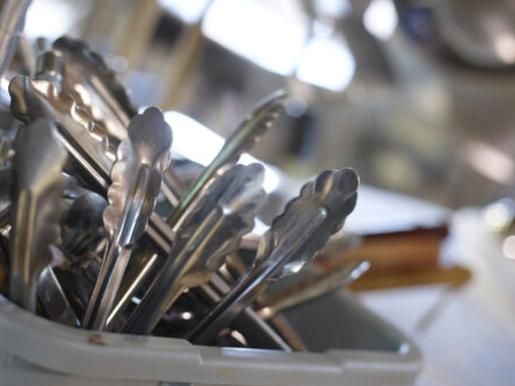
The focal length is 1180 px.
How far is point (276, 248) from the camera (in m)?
0.719
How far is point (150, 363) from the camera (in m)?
0.678
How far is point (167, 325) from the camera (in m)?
0.785
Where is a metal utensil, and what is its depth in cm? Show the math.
Location: (129, 205)
Edges: (94, 326), (156, 108)
Apparent size = √((156 - 94)² + (326 - 108)²) = 227 px
Physical size ≈ 13.0 cm
Distance = focal length · physical size / apparent size = 1180 · 13.0 / 227 = 67.6 cm
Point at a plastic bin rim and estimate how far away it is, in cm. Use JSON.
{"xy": [153, 349], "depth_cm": 67.6}
